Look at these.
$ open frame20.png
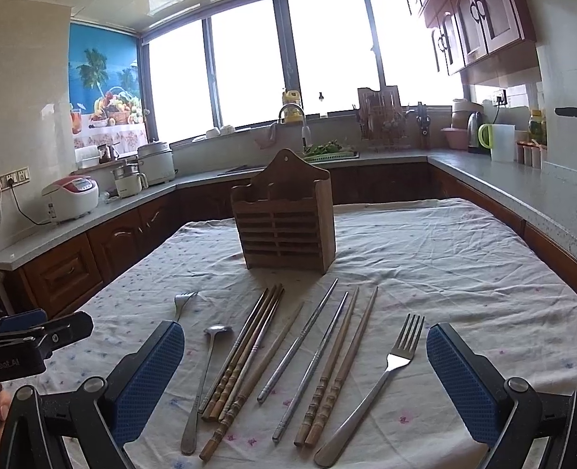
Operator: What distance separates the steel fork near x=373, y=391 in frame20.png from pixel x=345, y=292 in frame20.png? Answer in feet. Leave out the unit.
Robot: 0.6
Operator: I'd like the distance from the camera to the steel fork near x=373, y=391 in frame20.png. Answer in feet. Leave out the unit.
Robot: 0.7
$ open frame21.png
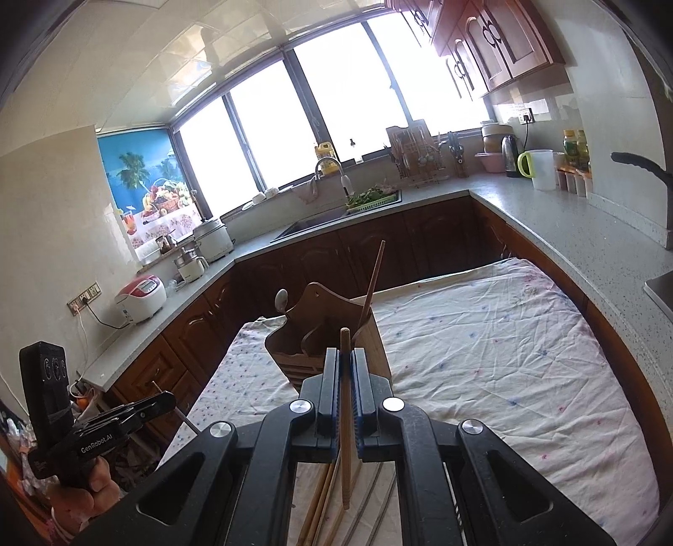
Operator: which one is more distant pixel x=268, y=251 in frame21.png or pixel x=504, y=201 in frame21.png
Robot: pixel x=268, y=251 in frame21.png
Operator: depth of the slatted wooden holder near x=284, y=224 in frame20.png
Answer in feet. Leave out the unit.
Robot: 1.4
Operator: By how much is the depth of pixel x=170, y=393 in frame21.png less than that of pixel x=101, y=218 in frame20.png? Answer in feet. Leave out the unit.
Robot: 3.1
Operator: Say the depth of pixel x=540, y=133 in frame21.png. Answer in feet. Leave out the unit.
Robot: 3.0
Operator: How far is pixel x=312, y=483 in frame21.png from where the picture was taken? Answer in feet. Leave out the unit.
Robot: 0.9
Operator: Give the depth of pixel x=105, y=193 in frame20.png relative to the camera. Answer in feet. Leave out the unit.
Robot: 5.3
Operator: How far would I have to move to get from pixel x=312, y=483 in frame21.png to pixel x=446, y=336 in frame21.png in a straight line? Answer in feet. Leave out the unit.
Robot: 1.1
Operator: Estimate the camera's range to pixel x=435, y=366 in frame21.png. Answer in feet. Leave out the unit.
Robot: 1.2
